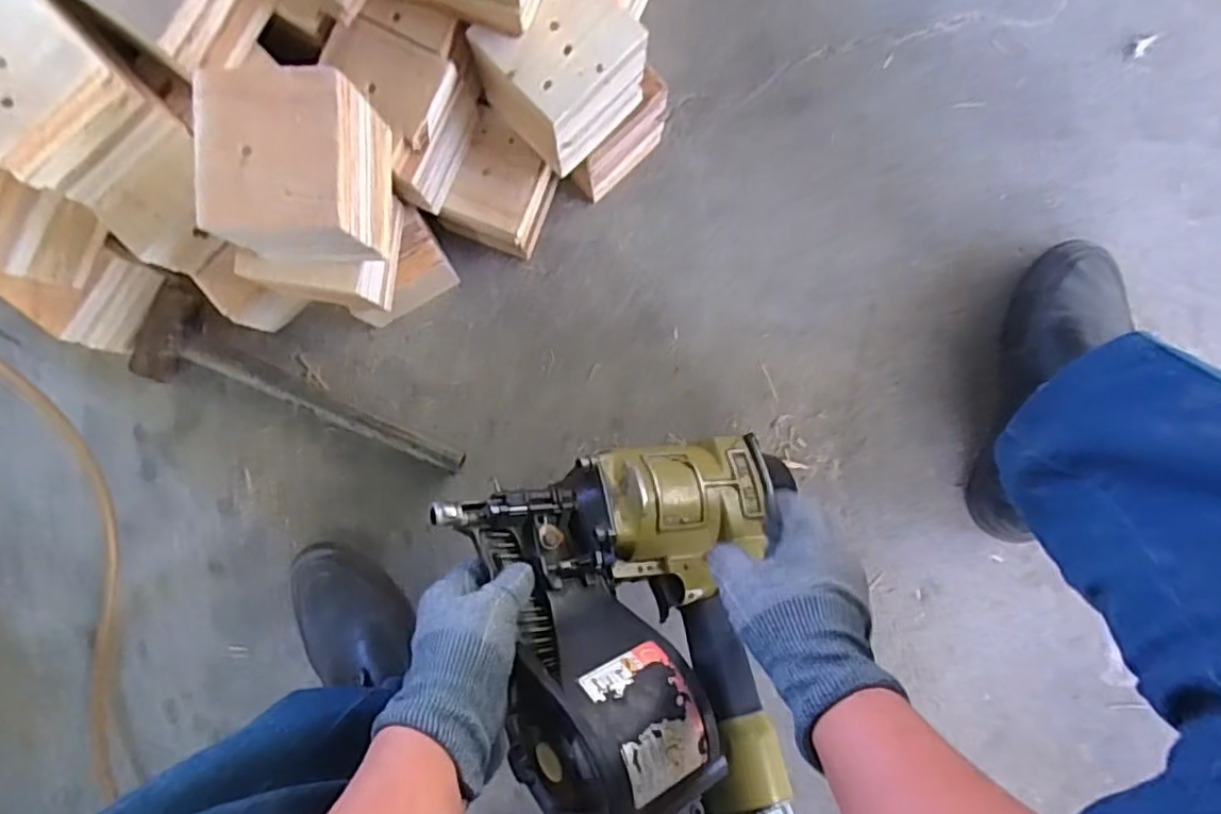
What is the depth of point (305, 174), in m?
0.41
